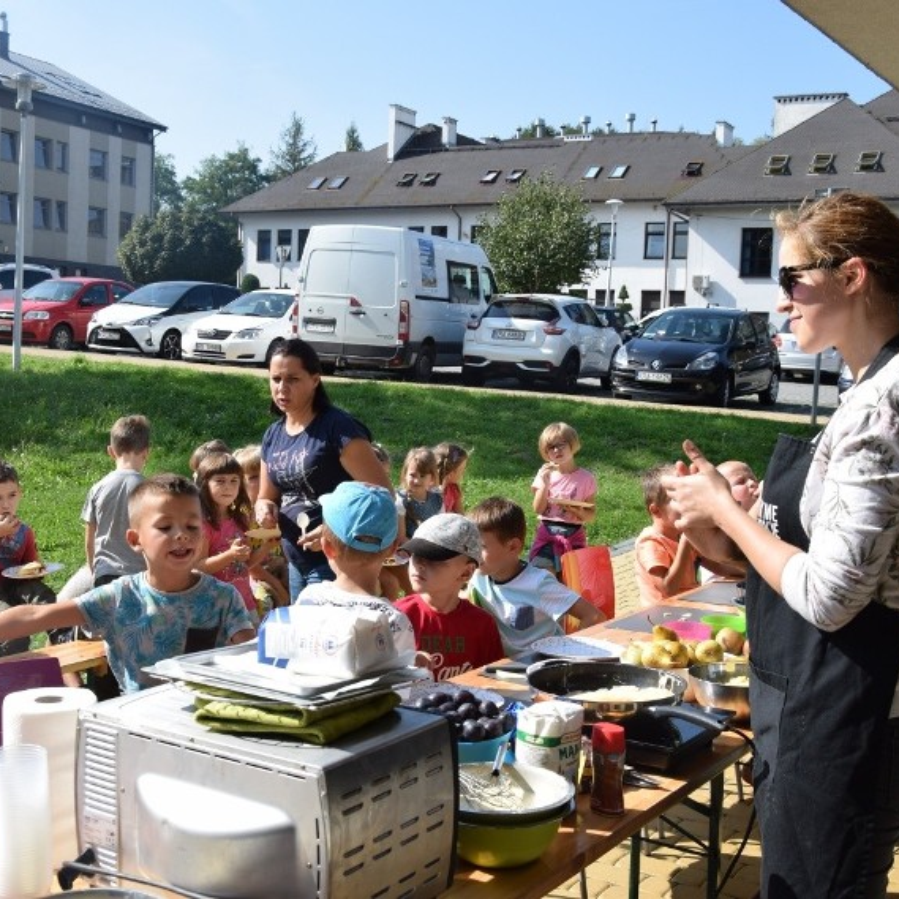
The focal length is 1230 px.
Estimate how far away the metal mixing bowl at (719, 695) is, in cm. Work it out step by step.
Edge pixels: (743, 662), (743, 725)
True span ≈ 17.7 cm
Span in the image = 725 − 662 = 63 px
Distance = focal length × true span / span in the image = 1230 × 17.7 / 63 = 345.6 cm
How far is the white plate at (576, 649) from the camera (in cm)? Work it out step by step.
Edge pixels: (531, 644), (622, 650)
True span ≈ 29.7 cm
Span in the image = √((622 − 531)² + (650 − 644)²) = 91 px
Distance = focal length × true span / span in the image = 1230 × 29.7 / 91 = 401.4 cm
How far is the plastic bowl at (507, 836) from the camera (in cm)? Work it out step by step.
Edge pixels: (458, 824), (571, 812)
True span ≈ 21.6 cm
Span in the image = √((571 − 458)² + (824 − 812)²) = 114 px
Distance = focal length × true span / span in the image = 1230 × 21.6 / 114 = 233.1 cm
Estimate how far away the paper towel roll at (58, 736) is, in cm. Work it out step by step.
Edge pixels: (76, 688), (55, 869)
True span ≈ 34.7 cm
Span in the image = √((76 − 55)² + (869 − 688)²) = 182 px
Distance = focal length × true span / span in the image = 1230 × 34.7 / 182 = 234.5 cm
